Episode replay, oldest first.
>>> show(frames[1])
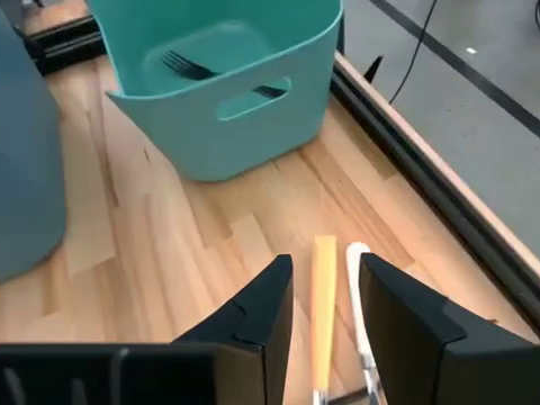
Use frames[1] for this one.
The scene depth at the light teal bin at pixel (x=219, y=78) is 23.6 centimeters.
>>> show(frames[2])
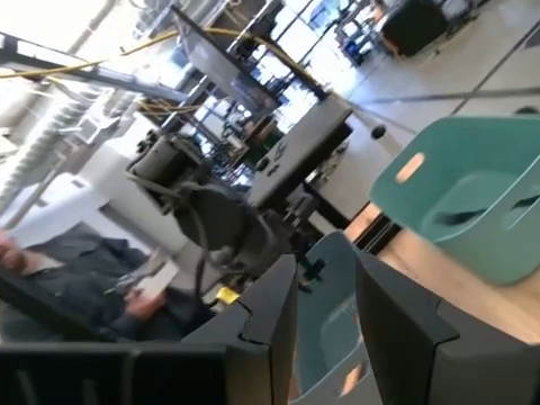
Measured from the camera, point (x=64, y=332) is 66.4 centimeters away.
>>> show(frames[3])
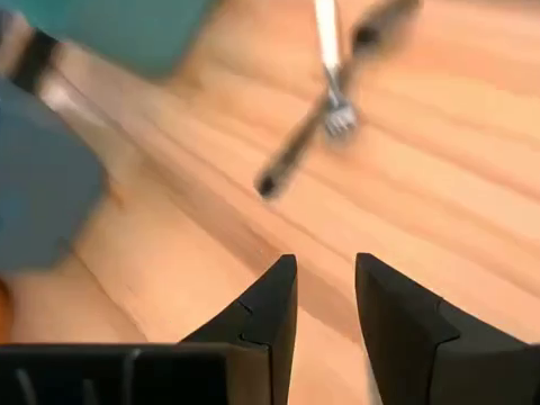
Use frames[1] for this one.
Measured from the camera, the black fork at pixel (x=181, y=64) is 44.1 centimeters away.
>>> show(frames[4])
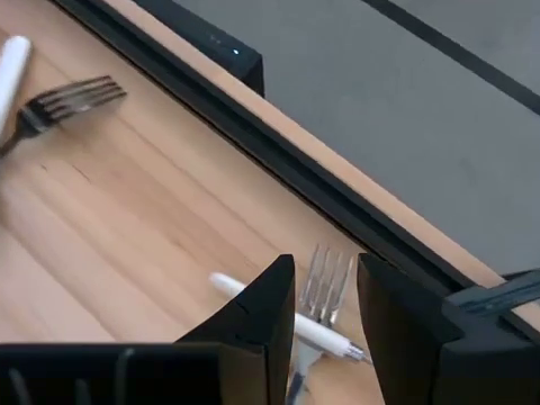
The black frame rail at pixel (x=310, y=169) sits 22.9 centimeters from the camera.
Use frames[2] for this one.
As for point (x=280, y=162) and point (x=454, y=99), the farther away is point (x=454, y=99).
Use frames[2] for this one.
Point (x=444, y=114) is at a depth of 276.0 centimeters.
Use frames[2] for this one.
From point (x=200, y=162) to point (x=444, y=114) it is 280.6 centimeters.
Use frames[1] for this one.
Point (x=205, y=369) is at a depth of 3.6 centimeters.
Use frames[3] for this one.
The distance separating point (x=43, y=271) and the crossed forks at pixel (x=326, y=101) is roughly 37.1 centimeters.
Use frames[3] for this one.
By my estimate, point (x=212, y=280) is 30.9 centimeters from the camera.
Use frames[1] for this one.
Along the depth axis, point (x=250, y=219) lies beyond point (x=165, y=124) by 5.5 centimeters.
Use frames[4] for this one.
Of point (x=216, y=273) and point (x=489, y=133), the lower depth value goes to point (x=216, y=273).
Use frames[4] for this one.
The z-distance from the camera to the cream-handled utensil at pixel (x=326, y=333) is 20.4 centimeters.
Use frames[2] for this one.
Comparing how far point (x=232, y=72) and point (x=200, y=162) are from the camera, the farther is point (x=232, y=72).
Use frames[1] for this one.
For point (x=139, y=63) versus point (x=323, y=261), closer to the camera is point (x=323, y=261).
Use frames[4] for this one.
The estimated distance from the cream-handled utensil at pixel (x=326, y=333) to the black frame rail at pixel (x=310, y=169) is 9.8 centimeters.
